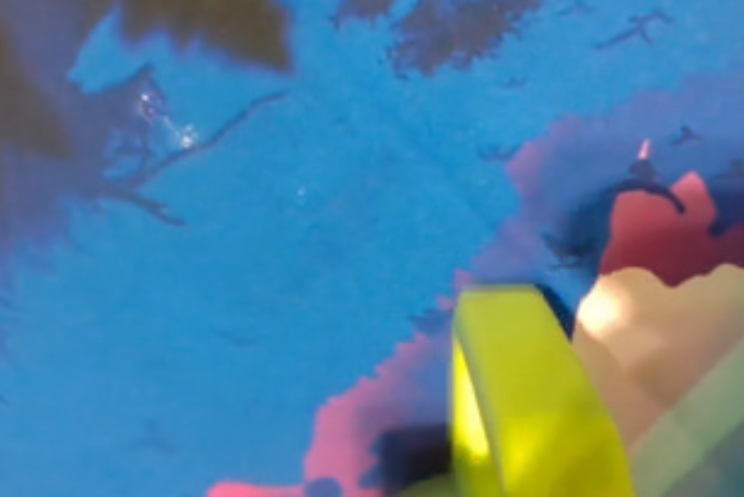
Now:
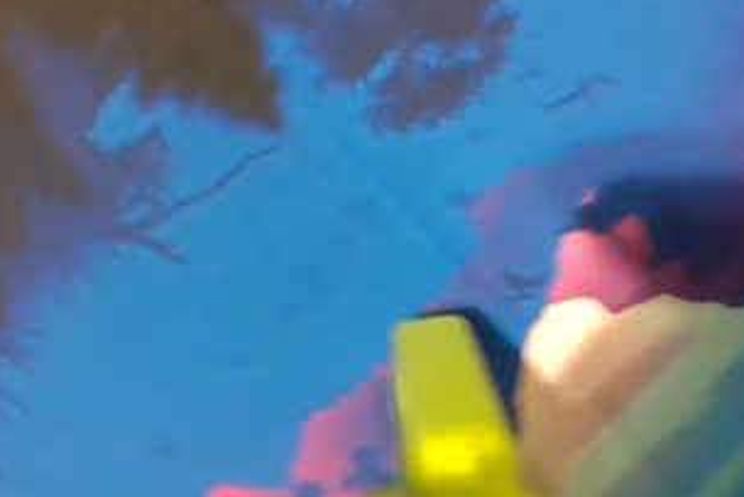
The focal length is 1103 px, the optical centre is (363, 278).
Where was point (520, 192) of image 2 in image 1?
[564, 145]
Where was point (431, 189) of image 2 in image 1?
[463, 141]
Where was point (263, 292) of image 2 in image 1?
[269, 259]
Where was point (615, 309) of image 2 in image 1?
[672, 281]
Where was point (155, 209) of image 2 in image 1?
[146, 163]
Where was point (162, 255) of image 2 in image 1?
[154, 216]
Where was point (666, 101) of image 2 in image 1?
[733, 41]
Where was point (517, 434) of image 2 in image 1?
hidden
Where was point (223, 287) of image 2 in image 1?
[224, 253]
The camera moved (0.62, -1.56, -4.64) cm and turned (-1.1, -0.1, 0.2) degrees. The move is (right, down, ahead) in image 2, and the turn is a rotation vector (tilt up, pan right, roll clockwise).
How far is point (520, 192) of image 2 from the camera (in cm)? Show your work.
Match in image 1: (564, 145)
Lens distortion: small
Corrected for the turn = (564, 145) rotated by (1.1, 0.1, -0.2) degrees = (566, 123)
Parallax in y = 123 − 192 = -69 px
Pixels from centre = 123 − 278 = -155 px
Depth = (focal length × move down − pixels from centre × move ahead) / parallax = (1103 × (-1.56) − (-155) × (-4.64)) / (-69) = (-1720.68 − 719.2) / (-69) = -2439.88 / (-69) = 35.4 cm
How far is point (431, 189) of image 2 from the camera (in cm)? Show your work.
Match in image 1: (463, 141)
Lens distortion: small
Corrected for the turn = (463, 141) rotated by (1.1, 0.1, -0.2) degrees = (465, 119)
Parallax in y = 119 − 189 = -70 px
Pixels from centre = 119 − 278 = -159 px
Depth = (focal length × move down − pixels from centre × move ahead) / parallax = (1103 × (-1.56) − (-159) × (-4.64)) / (-70) = (-1720.68 − 737.76) / (-70) = -2458.44 / (-70) = 35.1 cm
